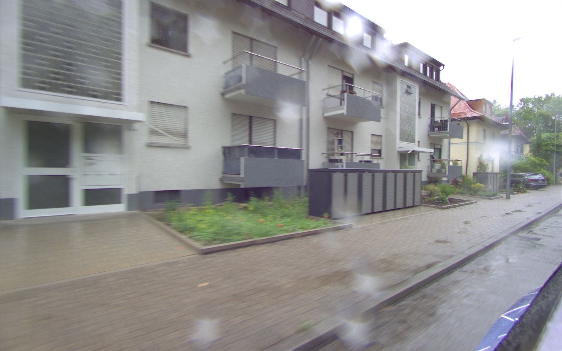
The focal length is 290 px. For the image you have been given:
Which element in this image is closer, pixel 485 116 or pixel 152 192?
pixel 152 192

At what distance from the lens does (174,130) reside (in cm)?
905

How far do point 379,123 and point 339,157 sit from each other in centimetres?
432

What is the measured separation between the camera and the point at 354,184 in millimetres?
8419

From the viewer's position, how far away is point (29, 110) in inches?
243

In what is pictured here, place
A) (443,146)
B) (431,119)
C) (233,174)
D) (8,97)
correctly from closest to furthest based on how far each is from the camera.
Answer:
(8,97), (233,174), (431,119), (443,146)

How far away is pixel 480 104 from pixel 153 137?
32067mm

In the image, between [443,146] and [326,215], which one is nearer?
[326,215]

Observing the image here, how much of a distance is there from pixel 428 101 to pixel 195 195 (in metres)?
17.7

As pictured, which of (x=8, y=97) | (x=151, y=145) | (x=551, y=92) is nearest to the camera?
(x=8, y=97)

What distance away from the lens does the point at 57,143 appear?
6.65m

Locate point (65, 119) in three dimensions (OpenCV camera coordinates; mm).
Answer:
(-4932, -1173, 6763)

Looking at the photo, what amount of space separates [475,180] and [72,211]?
63.0 ft

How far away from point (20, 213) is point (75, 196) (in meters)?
1.03

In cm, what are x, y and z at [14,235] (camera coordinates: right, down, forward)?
(-558, 129, 617)

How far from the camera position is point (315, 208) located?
26.5ft

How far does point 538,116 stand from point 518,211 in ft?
242

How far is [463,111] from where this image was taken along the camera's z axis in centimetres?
2811

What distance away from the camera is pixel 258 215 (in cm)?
766

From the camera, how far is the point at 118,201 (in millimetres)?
7493

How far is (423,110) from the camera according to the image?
19549mm

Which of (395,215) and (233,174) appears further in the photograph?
(233,174)

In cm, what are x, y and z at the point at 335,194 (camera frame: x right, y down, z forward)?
(157, 57, 788)
